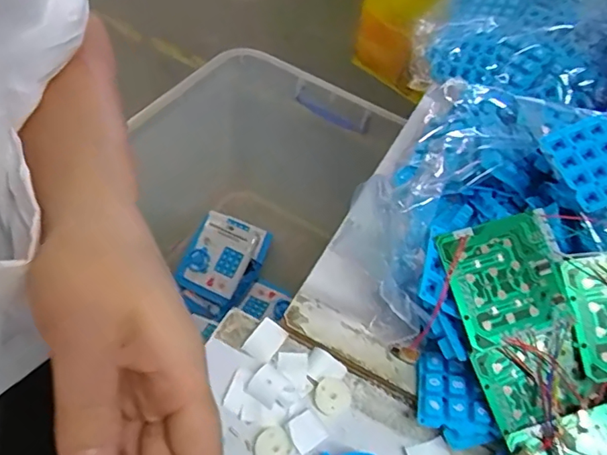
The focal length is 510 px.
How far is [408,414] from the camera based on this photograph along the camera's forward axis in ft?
1.084

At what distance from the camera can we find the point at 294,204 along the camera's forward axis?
1.303 metres

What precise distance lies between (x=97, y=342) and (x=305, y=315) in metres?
0.177

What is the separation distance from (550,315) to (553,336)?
1.3cm

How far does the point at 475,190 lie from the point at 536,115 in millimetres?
72

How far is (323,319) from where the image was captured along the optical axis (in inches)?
13.85

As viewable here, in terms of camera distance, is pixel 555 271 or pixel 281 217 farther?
pixel 281 217

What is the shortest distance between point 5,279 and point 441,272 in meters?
0.232

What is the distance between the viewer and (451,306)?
1.000ft

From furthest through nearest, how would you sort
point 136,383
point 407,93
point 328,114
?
point 407,93, point 328,114, point 136,383

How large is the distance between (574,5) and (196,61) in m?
1.279

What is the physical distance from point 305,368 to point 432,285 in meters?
0.101

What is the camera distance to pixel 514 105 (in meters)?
0.406

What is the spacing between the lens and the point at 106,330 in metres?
0.195

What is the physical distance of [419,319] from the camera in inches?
12.50

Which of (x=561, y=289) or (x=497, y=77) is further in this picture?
(x=497, y=77)

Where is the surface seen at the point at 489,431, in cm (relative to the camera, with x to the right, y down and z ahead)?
(11.2, 12.3, 30.5)

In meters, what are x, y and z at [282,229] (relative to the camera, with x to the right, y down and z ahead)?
(-0.054, 0.005, 1.298)

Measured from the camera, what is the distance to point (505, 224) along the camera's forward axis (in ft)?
1.039

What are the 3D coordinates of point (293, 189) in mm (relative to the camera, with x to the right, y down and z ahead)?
(-25, -97, 1306)

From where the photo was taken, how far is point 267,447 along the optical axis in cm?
29.9

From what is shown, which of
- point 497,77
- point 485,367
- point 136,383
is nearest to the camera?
point 136,383

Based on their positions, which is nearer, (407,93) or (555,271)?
(555,271)
